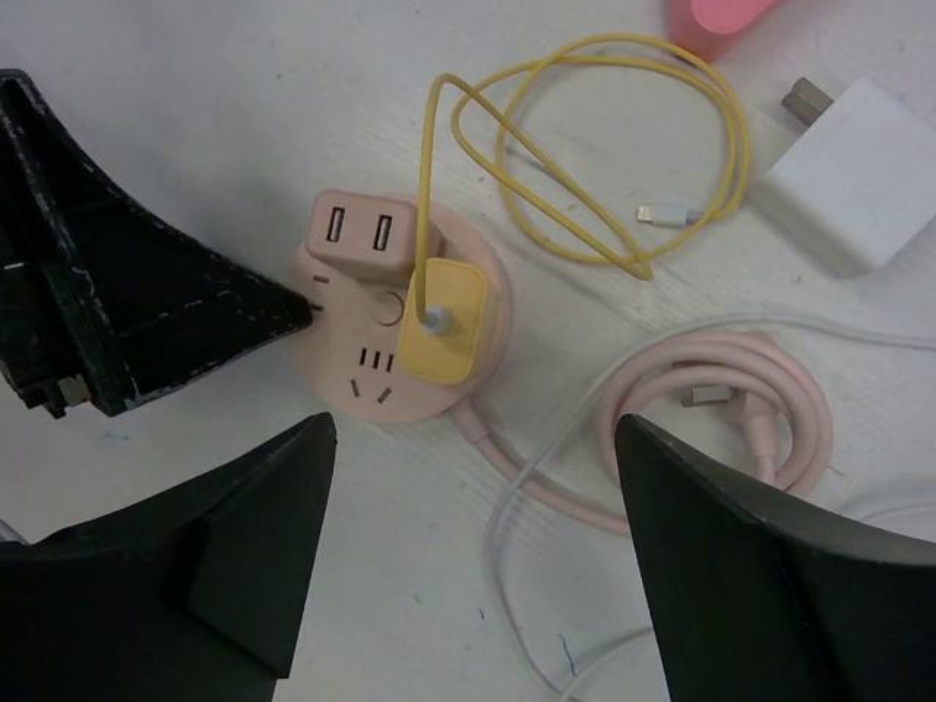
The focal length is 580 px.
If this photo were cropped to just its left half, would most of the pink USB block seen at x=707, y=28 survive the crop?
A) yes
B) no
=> B
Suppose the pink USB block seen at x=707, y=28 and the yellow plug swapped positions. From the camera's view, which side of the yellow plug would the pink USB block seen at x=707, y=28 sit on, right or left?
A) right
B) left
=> B
